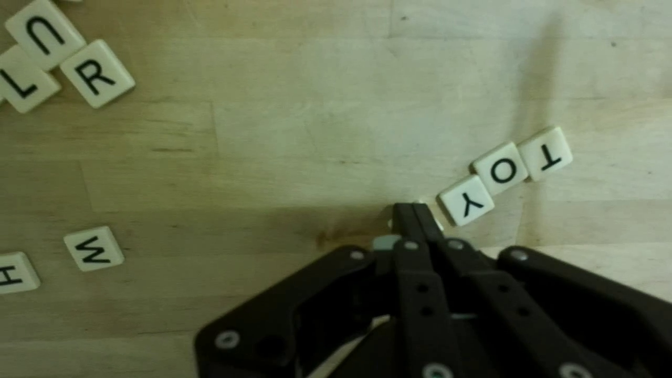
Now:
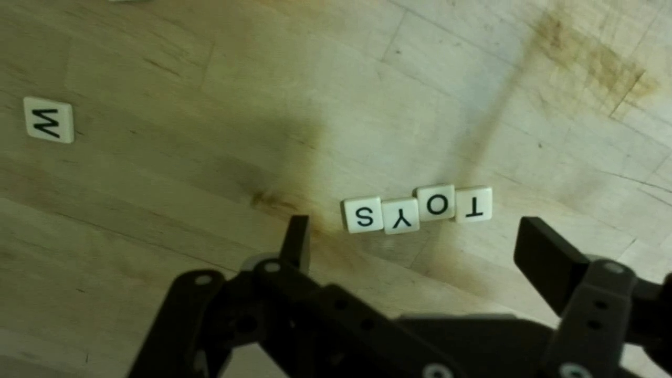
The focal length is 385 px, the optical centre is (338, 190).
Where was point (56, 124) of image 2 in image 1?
[102, 250]
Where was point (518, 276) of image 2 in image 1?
[652, 201]
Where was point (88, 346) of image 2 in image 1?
out of view
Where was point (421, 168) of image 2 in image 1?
[484, 132]
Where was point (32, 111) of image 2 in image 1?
[76, 247]
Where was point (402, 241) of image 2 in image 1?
[494, 219]
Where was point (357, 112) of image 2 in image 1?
[387, 103]
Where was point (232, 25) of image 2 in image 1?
[221, 76]
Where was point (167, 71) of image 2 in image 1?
[179, 151]
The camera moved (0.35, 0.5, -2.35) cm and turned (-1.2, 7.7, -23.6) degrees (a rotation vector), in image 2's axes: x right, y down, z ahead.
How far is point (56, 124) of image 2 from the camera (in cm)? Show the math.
Same point in image 1: (102, 250)
Lens distortion: small
With the camera's turn undone = (102, 250) rotated by (1.2, -7.7, 23.6) degrees = (22, 127)
Shift in x = 22 - 56 = -34 px
Pixels from centre = 22 - 338 = -316 px
Depth = (focal length * move right - pixels from centre * move ahead) / shift = (385 * 0.35 - (-316) * (-2.35)) / (-34) = (134.75 - 742.6) / (-34) = -607.85 / (-34) = 17.9 cm
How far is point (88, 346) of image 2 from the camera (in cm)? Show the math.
Same point in image 1: out of view, so can't triangulate
Estimated depth: about 23.9 cm
